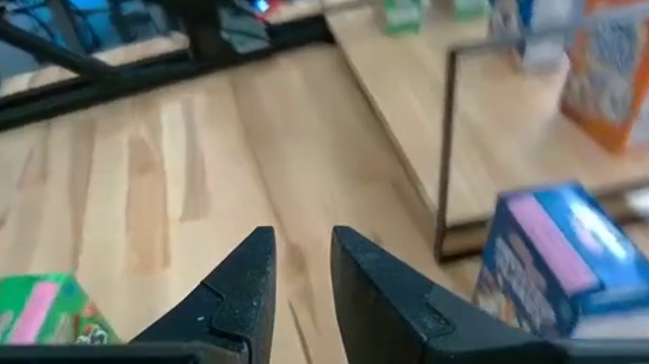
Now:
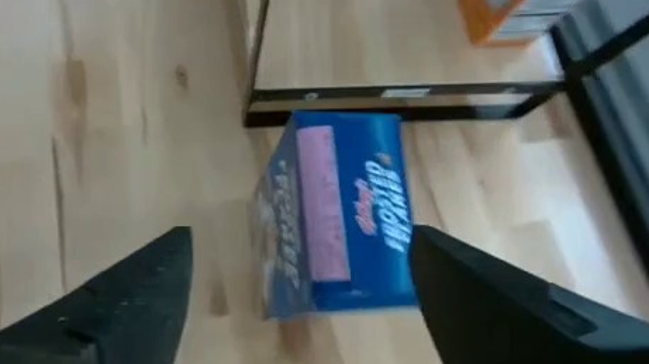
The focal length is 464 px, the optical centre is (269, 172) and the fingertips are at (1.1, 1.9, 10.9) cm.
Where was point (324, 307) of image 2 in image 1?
[587, 310]
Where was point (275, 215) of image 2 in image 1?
[505, 293]
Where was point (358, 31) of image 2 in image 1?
[511, 170]
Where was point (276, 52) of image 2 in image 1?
[458, 193]
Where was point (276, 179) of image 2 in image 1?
[496, 264]
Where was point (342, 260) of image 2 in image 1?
[585, 270]
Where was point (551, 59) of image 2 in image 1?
out of view
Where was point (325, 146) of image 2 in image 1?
[536, 208]
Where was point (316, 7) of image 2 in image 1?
[471, 163]
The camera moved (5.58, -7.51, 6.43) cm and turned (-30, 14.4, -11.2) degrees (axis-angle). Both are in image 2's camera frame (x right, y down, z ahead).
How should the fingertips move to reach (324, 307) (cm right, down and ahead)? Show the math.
In image 1: (587, 310)
Lens distortion: small
Without the rotation = (587, 310) rotated by (30, -14.4, 11.2) degrees = (424, 100)
Shift in y = 100 - 307 = -207 px
Pixels from centre = 100 - 172 = -72 px
Depth = (focal length * move down - pixels from centre * move ahead) / shift = (464 * (-7.51) - (-72) * 6.43) / (-207) = (-3484.64 - (-462.96)) / (-207) = -3021.68 / (-207) = 14.6 cm
Right of the camera = (x - centre x) * depth / focal length = (324 - 269) * 14.6 / 464 = 1.7 cm
Down from the camera = (y - centre y) * depth / focal length = (307 - 172) * 14.6 / 464 = 4.2 cm
From the fingertips = (right, down, depth) - fingertips = (1.7, 4.2, 14.6) - (1.1, 1.9, 10.9) = (0.6, 2.3, 3.7) cm
Between the fingers? no
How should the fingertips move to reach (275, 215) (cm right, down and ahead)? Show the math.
In image 1: (505, 293)
Lens distortion: small
Without the rotation = (505, 293) rotated by (30, -14.4, 11.2) degrees = (367, 74)
Shift in y = 74 - 215 = -141 px
Pixels from centre = 74 - 172 = -98 px
Depth = (focal length * move down - pixels from centre * move ahead) / shift = (464 * (-7.51) - (-98) * 6.43) / (-141) = (-3484.64 - (-630.14)) / (-141) = -2854.5 / (-141) = 20.2 cm
Right of the camera = (x - centre x) * depth / focal length = (275 - 269) * 20.2 / 464 = 0.3 cm
Down from the camera = (y - centre y) * depth / focal length = (215 - 172) * 20.2 / 464 = 1.9 cm
From the fingertips = (right, down, depth) - fingertips = (0.3, 1.9, 20.2) - (1.1, 1.9, 10.9) = (-0.8, 0.0, 9.3) cm
Between the fingers? no
